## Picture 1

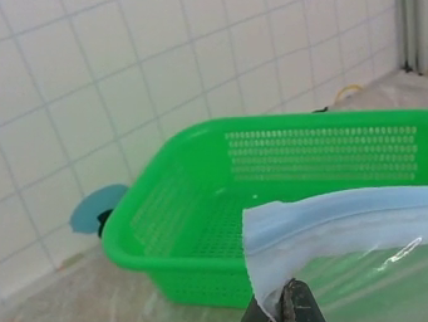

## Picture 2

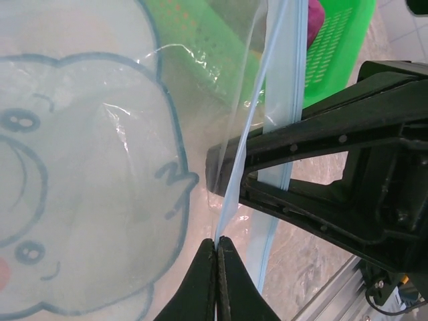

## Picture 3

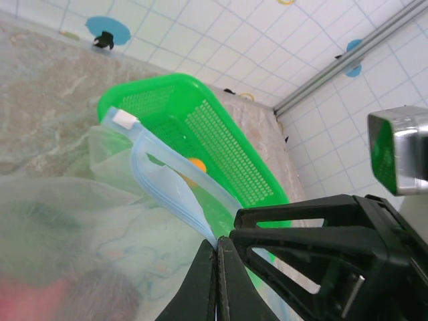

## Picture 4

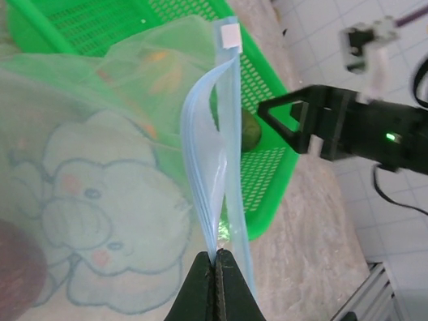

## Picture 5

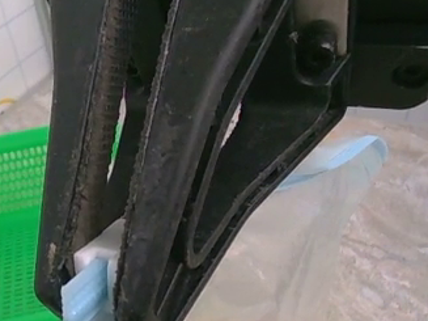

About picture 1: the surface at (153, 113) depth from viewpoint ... 68 centimetres.
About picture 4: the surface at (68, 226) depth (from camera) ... 25 centimetres.
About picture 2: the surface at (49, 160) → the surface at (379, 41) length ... 59 centimetres.
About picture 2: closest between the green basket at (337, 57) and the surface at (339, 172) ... The green basket at (337, 57).
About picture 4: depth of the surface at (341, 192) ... 71 centimetres.
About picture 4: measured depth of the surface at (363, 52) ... 29 centimetres.
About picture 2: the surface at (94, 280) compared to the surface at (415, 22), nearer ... The surface at (94, 280).
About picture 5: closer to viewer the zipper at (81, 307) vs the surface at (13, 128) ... The zipper at (81, 307).
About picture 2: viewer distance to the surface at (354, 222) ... 10 centimetres.
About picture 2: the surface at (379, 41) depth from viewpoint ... 50 centimetres.
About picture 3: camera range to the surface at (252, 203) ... 57 centimetres.
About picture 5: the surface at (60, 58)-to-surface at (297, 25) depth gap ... 3 centimetres.
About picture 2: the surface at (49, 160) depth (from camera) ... 17 centimetres.
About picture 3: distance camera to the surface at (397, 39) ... 72 centimetres.
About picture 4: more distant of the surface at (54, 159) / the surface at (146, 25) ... The surface at (146, 25).
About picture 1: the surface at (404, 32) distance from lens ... 89 centimetres.
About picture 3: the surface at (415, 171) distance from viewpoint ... 12 centimetres.
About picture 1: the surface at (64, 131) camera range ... 62 centimetres.
